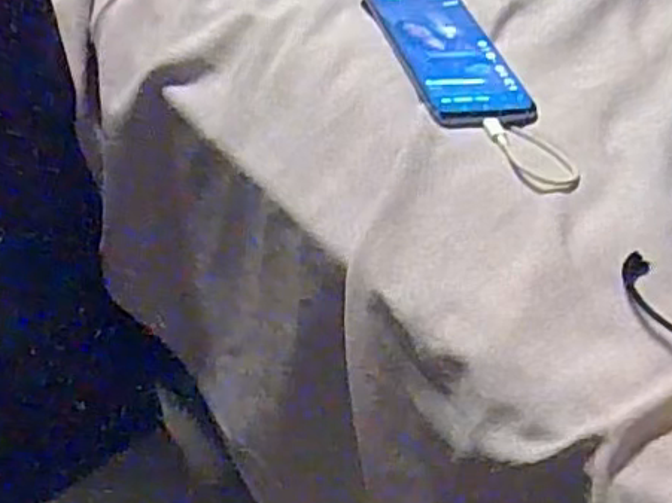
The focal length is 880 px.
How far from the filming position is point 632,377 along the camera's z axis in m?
0.429

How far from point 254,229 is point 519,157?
18.3 cm

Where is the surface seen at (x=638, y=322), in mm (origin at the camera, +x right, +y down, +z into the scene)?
(158, 37, 448)

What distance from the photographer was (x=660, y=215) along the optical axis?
1.610 feet

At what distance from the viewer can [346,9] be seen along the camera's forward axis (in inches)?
24.48

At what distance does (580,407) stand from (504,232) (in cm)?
11.2

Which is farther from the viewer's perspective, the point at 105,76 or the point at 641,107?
the point at 105,76

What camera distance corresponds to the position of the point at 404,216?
0.512 meters

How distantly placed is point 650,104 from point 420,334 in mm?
227

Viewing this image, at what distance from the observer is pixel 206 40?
61.8 cm

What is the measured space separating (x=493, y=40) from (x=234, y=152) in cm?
20.1

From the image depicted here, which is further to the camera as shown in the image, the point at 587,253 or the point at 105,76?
the point at 105,76

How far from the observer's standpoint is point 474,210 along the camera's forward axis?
0.502m

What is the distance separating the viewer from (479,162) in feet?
1.705

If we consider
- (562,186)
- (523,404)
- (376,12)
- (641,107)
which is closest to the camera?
(523,404)

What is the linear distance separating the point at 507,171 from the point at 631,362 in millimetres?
139

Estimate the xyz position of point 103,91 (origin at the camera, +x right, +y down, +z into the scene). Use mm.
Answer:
(-165, -114, 646)

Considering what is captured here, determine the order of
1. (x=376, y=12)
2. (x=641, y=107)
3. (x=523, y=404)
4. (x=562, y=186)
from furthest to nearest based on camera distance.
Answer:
(x=376, y=12)
(x=641, y=107)
(x=562, y=186)
(x=523, y=404)

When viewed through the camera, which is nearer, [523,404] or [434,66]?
[523,404]

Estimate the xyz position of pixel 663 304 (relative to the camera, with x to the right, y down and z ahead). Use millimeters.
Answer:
(173, 28, 451)

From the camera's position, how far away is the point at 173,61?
0.623m

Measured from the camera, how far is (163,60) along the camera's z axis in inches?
24.65

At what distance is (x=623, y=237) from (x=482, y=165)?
93 millimetres
